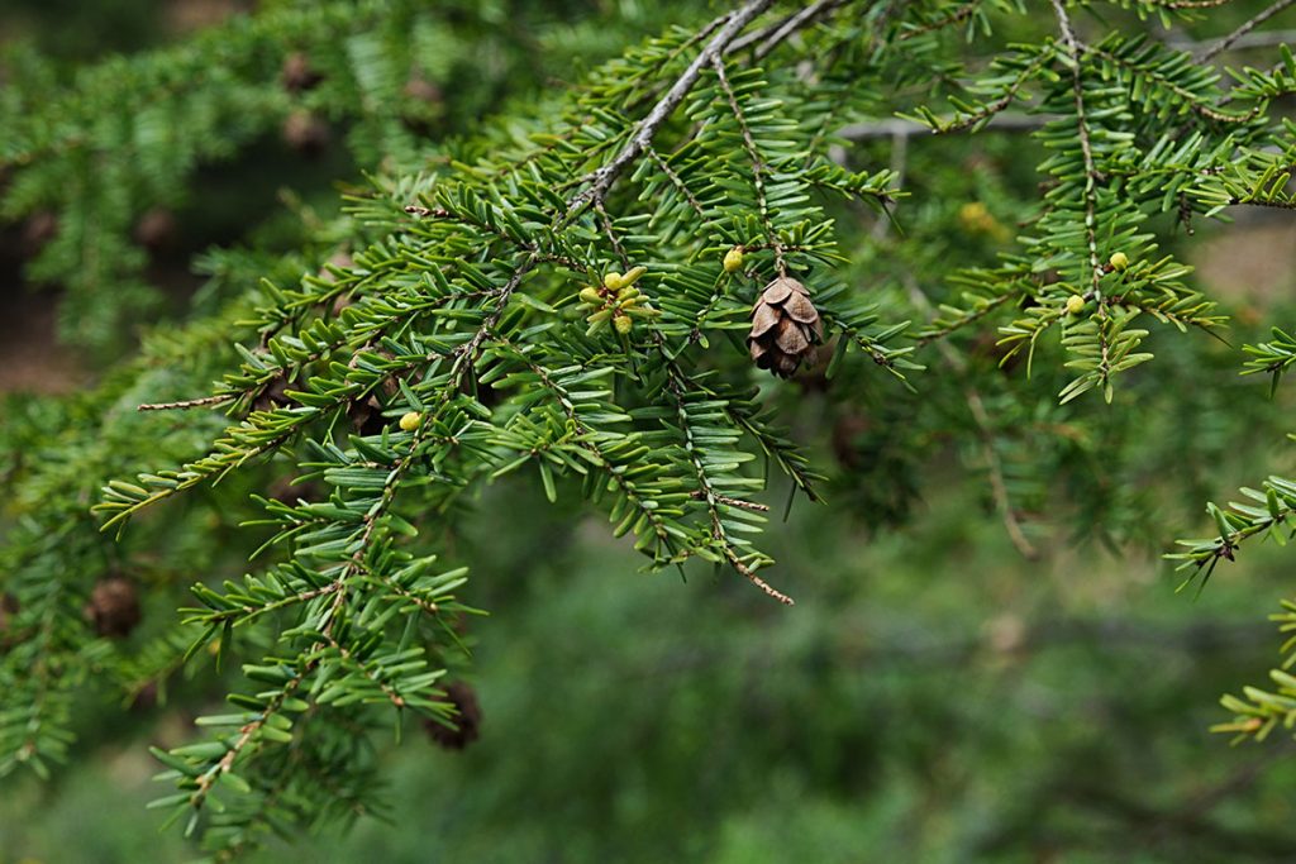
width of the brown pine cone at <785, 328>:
1.3 centimeters
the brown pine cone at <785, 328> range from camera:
23.9 centimeters
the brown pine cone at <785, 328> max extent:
1.9 centimeters
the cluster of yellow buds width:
1.5 centimeters
